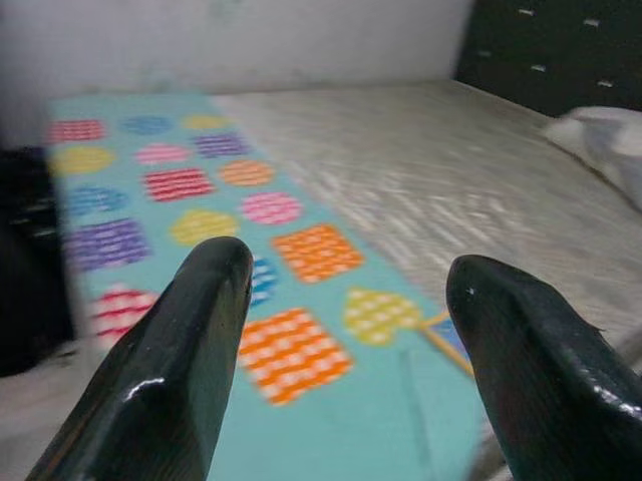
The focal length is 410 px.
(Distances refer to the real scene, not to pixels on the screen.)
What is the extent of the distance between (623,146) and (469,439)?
0.968m

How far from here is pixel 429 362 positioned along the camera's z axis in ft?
1.754

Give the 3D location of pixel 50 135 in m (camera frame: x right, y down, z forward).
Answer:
(-0.633, -0.242, 0.937)

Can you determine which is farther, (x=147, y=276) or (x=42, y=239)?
(x=42, y=239)

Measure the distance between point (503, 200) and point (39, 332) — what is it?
41.32 inches

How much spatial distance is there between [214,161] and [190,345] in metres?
0.923

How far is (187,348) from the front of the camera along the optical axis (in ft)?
0.204

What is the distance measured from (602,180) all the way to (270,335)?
105.4 centimetres

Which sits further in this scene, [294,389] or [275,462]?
[294,389]

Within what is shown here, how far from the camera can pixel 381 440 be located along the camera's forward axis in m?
0.442

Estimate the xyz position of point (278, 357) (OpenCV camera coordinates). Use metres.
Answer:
(-0.060, 0.147, 0.515)

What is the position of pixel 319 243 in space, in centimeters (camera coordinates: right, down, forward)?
(-1.1, 0.4, 72.6)

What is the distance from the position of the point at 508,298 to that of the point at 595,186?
1223 millimetres

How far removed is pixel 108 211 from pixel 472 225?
2.296 feet

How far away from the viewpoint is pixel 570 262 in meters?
0.775

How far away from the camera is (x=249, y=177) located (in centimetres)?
89.2

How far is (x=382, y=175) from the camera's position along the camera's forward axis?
0.982 m

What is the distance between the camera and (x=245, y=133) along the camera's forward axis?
1.092m

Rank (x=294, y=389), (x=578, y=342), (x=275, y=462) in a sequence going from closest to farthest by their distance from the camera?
(x=578, y=342) < (x=275, y=462) < (x=294, y=389)

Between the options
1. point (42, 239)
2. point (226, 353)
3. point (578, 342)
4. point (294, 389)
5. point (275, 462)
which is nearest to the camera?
point (578, 342)

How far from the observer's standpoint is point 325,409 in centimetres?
46.5

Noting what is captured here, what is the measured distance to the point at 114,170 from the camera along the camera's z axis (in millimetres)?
852
